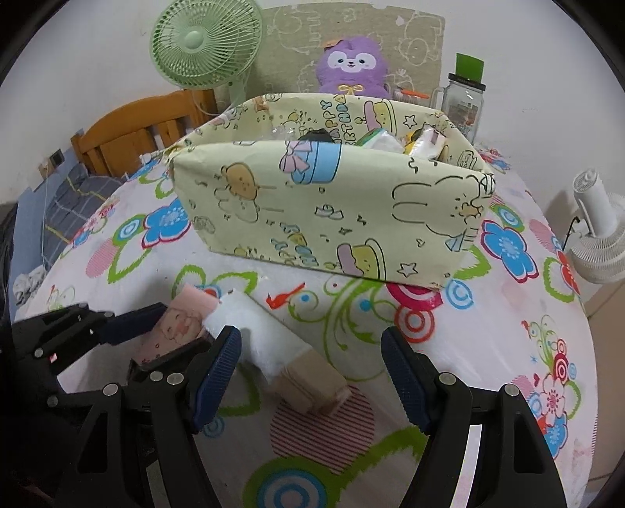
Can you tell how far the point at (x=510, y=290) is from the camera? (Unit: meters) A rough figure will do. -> 0.16 m
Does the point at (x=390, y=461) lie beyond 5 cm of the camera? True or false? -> True
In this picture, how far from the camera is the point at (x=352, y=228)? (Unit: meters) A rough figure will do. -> 0.13 m
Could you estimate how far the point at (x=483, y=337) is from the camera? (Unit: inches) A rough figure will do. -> 5 in
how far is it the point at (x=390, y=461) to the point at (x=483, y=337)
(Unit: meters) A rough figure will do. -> 0.11 m
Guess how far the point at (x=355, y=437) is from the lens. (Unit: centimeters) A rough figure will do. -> 11 cm
